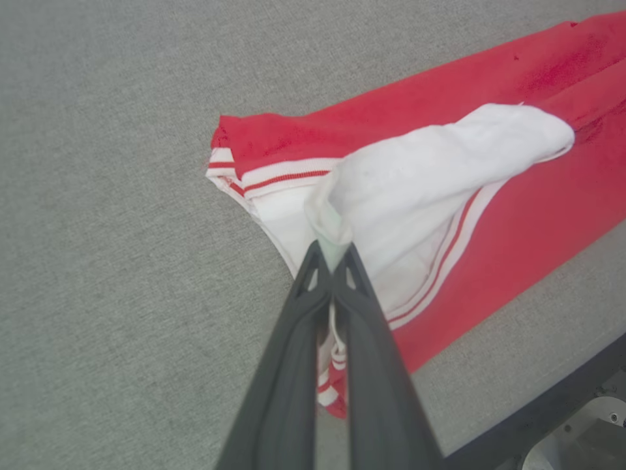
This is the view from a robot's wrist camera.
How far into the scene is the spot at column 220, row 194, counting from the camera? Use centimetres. Roughly 20.6 cm.
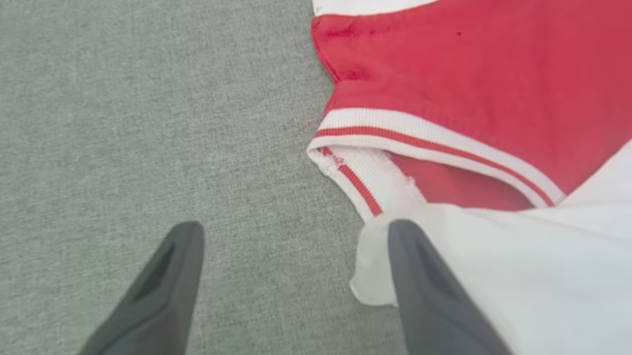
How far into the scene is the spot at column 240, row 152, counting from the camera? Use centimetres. Roughly 19.1 cm.
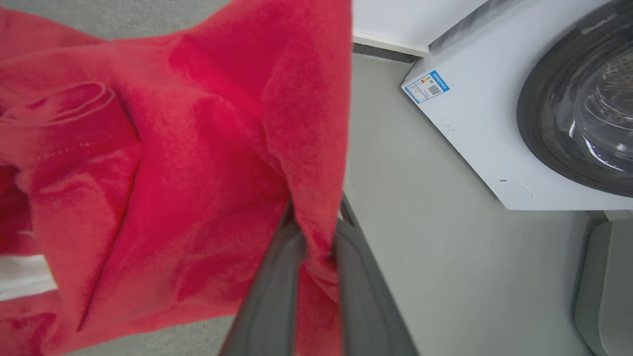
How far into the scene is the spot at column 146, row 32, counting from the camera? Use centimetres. Roughly 16.3 cm.
